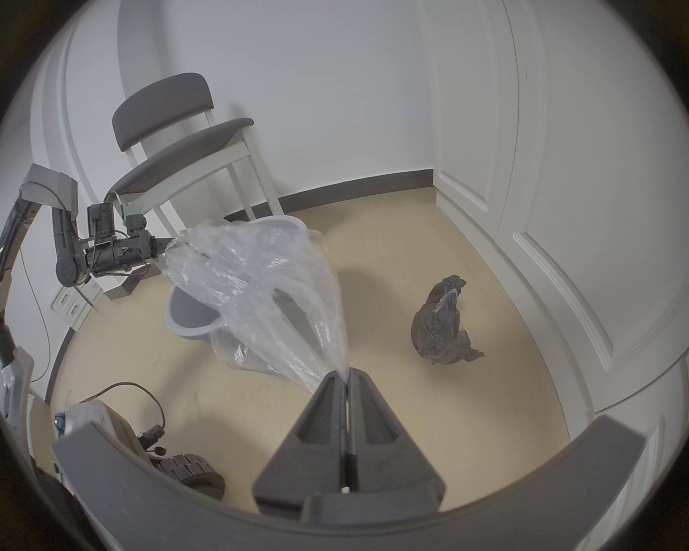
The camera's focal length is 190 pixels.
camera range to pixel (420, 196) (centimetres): 77.5
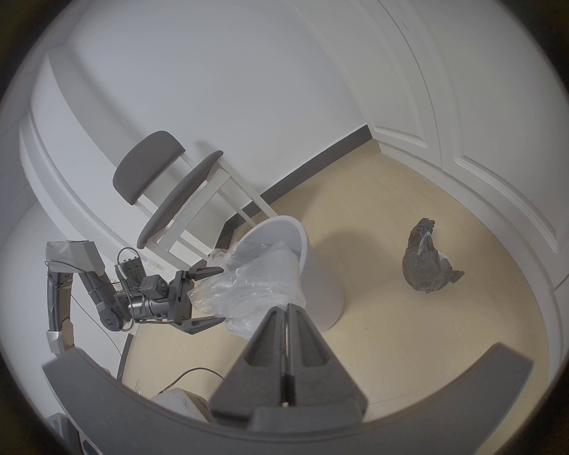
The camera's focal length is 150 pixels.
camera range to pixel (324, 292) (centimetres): 25.6
